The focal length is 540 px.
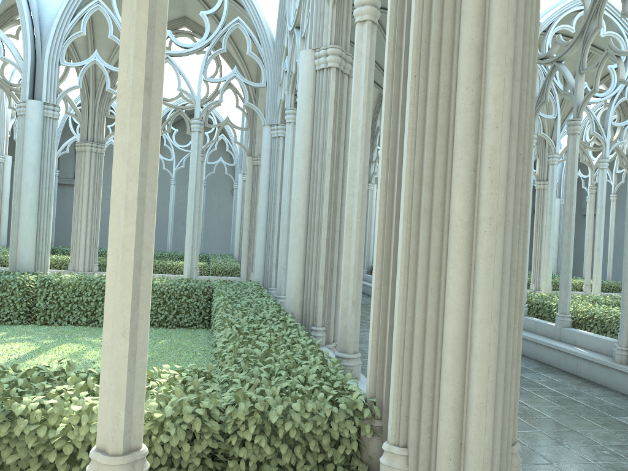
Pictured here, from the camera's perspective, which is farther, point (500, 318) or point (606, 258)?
point (606, 258)

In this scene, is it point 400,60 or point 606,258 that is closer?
point 400,60

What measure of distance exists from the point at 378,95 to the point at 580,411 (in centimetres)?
1534

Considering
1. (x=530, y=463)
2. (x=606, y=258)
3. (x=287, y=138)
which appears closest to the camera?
(x=530, y=463)

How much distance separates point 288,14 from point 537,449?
8.02 metres

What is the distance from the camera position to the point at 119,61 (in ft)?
8.20

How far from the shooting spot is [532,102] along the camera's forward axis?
9.43 feet

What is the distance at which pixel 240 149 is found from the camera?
2322 cm

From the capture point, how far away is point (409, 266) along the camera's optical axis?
274cm

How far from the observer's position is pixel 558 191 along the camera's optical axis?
74.8 ft

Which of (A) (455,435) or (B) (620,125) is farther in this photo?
(B) (620,125)

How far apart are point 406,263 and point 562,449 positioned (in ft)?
11.4

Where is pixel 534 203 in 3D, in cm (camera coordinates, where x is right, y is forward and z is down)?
(1268, 3129, -182)

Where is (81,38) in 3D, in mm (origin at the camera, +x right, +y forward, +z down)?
(-6007, 14037, -5089)

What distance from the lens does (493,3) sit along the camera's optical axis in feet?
8.41

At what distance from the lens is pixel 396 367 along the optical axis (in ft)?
9.04

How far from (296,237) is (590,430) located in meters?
3.76

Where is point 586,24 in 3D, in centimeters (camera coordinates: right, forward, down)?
(451, 899, -348)

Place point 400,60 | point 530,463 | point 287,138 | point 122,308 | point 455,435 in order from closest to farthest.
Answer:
point 122,308 → point 455,435 → point 400,60 → point 530,463 → point 287,138

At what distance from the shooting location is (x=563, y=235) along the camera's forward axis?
913cm

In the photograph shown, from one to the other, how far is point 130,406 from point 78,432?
0.53 m

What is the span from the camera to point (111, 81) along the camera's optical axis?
1488cm

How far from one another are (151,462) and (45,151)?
8916 mm
